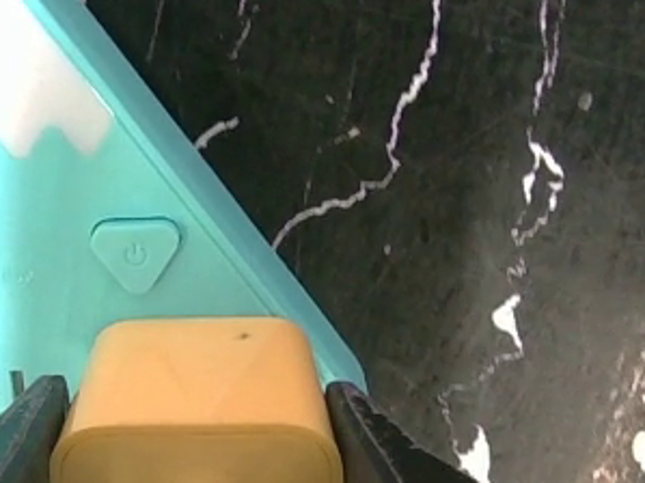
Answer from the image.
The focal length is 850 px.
Query: Need the closer of the surface at x=246, y=449 and the surface at x=413, y=20 to the camera. Use a full sentence.
Result: Of the surface at x=246, y=449 and the surface at x=413, y=20, the lower depth value goes to the surface at x=246, y=449.
Query: which one is more distant the surface at x=641, y=339 or the surface at x=210, y=393
Use a full sentence.
Result: Of the surface at x=641, y=339 and the surface at x=210, y=393, the more remote from the camera is the surface at x=641, y=339.
Query: camera to the surface at x=44, y=261 distance pls
Roughly is fine. Use a full sentence.
Result: Seen from the camera, the surface at x=44, y=261 lies at a depth of 15 centimeters.
Query: The surface at x=387, y=406 — depth? Roughly is fine. Tell me briefly.
Result: The depth at the surface at x=387, y=406 is 20 centimeters.
Query: i need the depth for the surface at x=72, y=106
Roughly is fine. Tell me briefly.
Result: The depth of the surface at x=72, y=106 is 14 centimeters.
